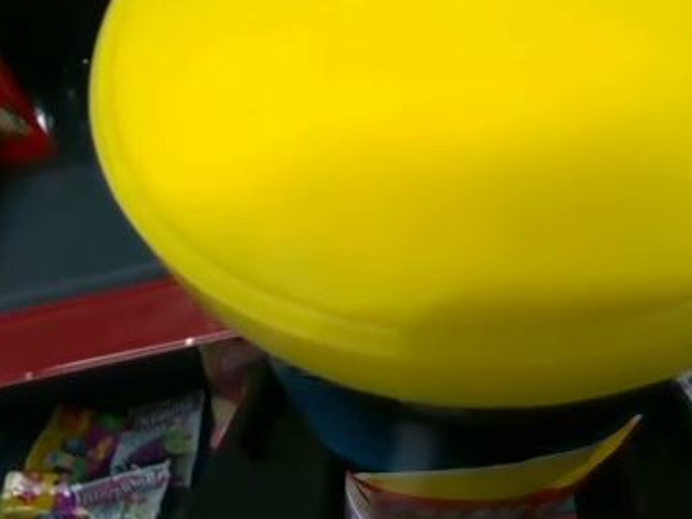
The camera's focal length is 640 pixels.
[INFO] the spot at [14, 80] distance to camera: 19.3 in
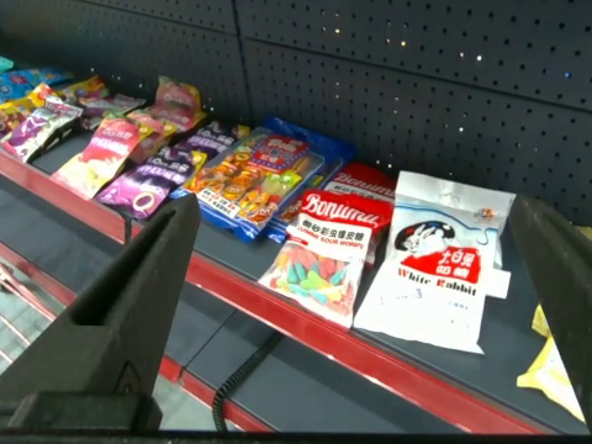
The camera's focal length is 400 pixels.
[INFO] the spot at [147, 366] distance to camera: 3.6 in
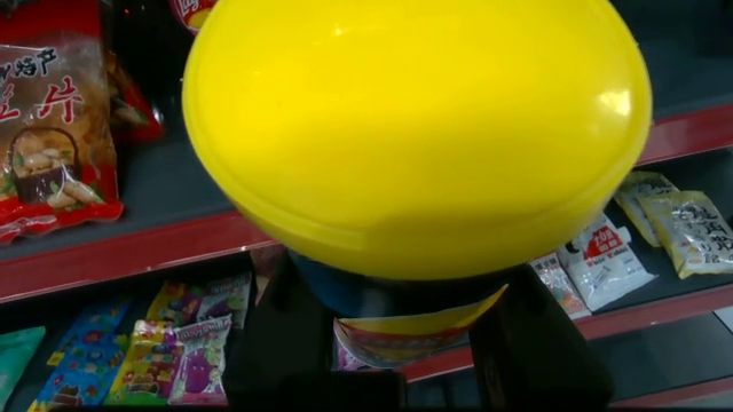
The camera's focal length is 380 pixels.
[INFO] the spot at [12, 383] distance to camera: 26.2 in
